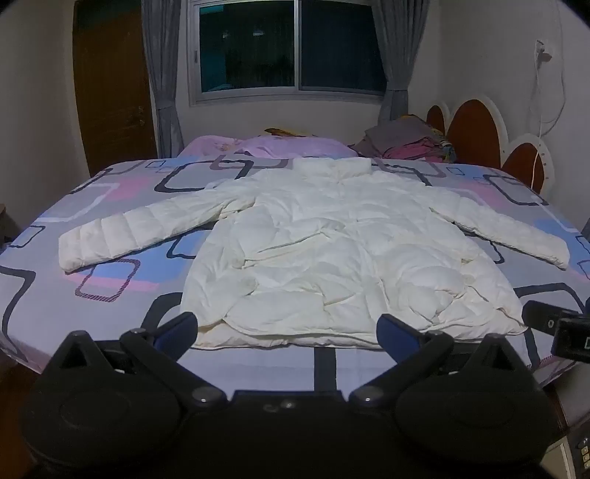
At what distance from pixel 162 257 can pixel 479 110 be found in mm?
1884

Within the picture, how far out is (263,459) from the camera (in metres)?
0.04

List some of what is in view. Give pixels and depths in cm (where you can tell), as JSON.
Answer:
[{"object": "bed", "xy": [55, 313]}, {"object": "dark window", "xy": [291, 48]}, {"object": "white cable", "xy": [537, 81]}, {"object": "white puffer jacket", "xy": [331, 258], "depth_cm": 40.3}, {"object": "scalloped headboard", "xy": [479, 136], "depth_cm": 132.9}, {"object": "pink blanket", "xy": [266, 144]}]

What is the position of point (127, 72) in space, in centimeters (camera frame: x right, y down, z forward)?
(-135.2, -148.2, 163.1)

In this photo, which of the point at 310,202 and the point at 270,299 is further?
the point at 310,202

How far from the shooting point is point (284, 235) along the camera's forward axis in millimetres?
469

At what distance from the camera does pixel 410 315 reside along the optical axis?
0.31 metres

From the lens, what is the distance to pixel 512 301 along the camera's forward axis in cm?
32.0

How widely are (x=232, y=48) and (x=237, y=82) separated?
314 millimetres

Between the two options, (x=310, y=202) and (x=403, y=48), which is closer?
(x=310, y=202)

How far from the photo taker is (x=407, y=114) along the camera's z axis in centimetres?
196.6

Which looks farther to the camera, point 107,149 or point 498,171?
point 107,149

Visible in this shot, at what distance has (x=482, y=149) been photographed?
4.367ft

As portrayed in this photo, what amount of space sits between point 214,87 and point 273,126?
611 mm

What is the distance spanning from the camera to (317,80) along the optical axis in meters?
1.92

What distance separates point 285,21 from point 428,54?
123.1 centimetres

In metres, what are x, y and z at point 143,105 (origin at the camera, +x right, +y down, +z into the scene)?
(-1.221, -1.206, 1.832)

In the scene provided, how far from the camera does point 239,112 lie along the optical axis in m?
2.00
